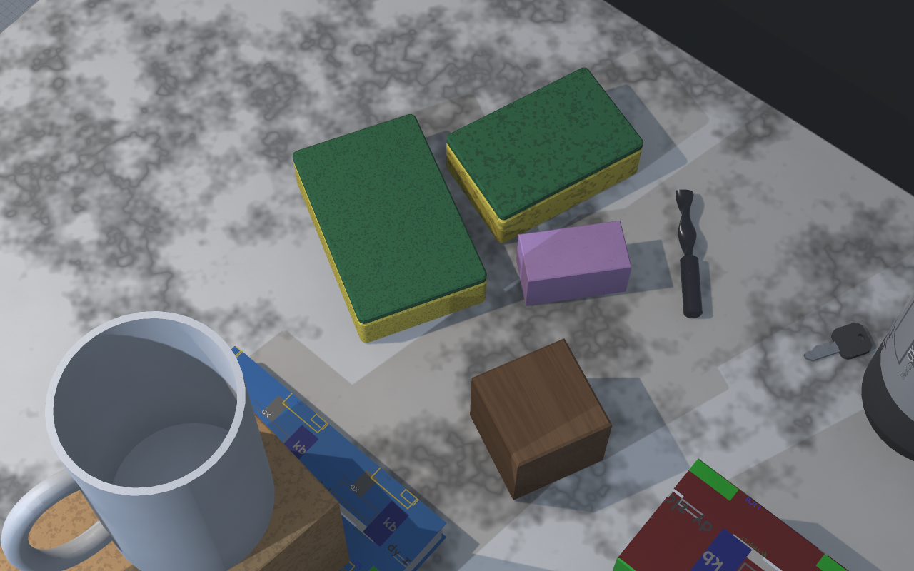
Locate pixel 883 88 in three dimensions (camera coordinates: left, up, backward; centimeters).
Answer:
(-36.1, 16.7, -127.6)

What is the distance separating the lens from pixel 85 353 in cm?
57.4

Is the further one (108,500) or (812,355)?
(812,355)

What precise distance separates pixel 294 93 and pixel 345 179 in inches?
3.57

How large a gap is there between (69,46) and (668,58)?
360 mm

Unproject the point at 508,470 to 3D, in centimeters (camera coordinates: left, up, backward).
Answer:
(-2.6, -9.3, -76.0)

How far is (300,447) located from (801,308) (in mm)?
286

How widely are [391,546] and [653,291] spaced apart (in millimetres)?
210

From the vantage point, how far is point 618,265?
80.9 centimetres

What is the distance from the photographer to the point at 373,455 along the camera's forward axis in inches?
31.11

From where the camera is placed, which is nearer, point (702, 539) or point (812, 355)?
point (702, 539)

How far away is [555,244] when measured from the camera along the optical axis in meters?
0.814

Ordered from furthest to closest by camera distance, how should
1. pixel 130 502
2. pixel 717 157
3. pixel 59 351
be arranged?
1. pixel 717 157
2. pixel 59 351
3. pixel 130 502

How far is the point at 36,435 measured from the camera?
793 millimetres

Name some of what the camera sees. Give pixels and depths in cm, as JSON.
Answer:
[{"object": "sponge", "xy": [390, 228], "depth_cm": 81.7}, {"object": "key", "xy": [843, 344], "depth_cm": 81.9}]

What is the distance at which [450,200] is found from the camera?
82.5 centimetres

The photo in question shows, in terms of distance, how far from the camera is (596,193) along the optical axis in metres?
0.860

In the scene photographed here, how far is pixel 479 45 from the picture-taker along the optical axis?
2.986 feet
